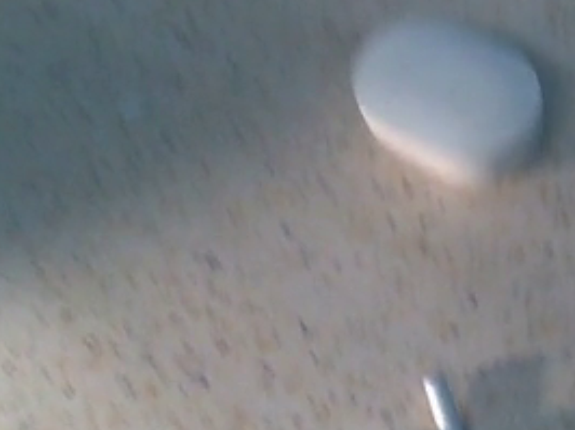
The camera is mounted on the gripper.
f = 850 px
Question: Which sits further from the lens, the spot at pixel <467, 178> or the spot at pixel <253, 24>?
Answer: The spot at pixel <253, 24>

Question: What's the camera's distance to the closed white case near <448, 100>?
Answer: About 24.5 centimeters

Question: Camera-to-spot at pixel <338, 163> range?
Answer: About 27.8 centimeters

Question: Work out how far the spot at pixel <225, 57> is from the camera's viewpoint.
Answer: About 30.9 centimeters

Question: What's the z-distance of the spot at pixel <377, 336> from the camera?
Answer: About 24.9 centimeters

